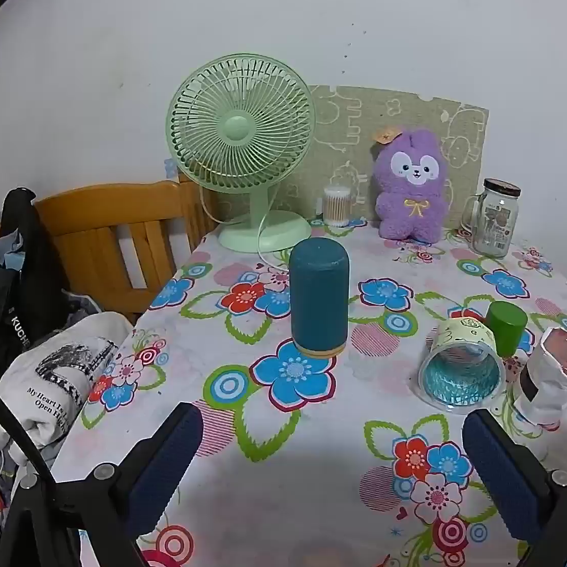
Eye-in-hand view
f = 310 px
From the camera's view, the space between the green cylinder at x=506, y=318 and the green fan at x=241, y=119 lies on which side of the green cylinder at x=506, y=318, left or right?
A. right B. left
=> B.
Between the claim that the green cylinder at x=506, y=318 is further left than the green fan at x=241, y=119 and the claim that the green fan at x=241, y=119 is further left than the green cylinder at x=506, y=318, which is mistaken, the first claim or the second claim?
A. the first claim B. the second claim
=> A.
